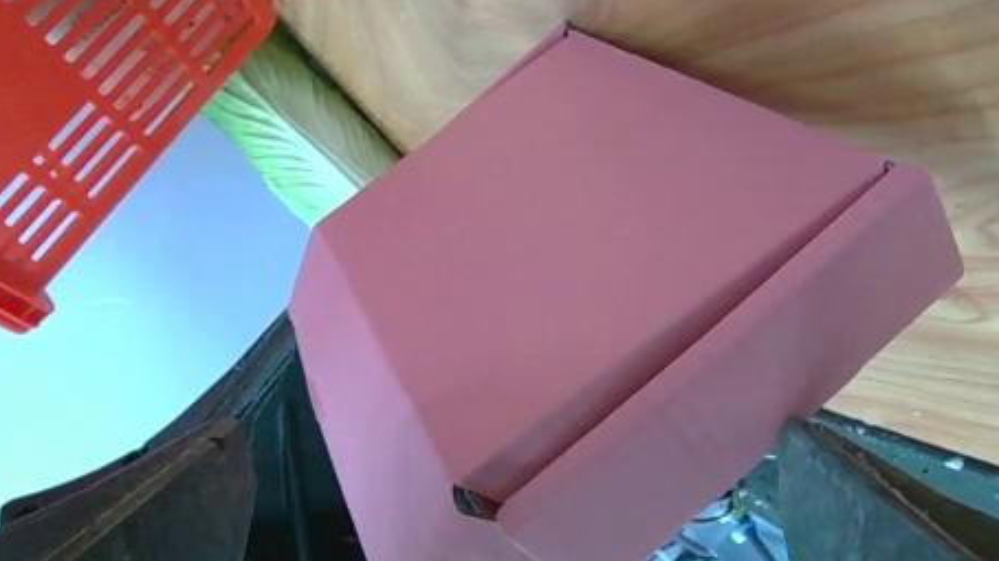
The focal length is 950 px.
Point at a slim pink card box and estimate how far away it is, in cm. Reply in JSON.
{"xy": [604, 289], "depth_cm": 15.5}
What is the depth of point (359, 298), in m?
0.192
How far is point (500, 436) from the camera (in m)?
0.142
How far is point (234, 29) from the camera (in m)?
0.536
